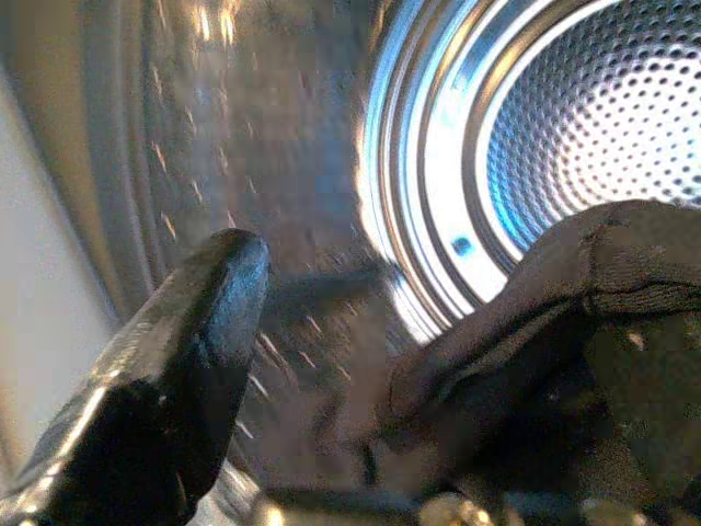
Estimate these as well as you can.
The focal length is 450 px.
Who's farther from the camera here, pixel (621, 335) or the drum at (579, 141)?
The more distant is the drum at (579, 141).
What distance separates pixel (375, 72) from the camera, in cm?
I'd estimate 51.0 centimetres.
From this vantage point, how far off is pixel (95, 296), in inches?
9.7 inches or so.
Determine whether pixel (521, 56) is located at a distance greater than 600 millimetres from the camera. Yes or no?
no
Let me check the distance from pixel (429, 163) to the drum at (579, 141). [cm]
Estimated: 17.4 centimetres.
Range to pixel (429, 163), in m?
I'd estimate 0.572 metres.
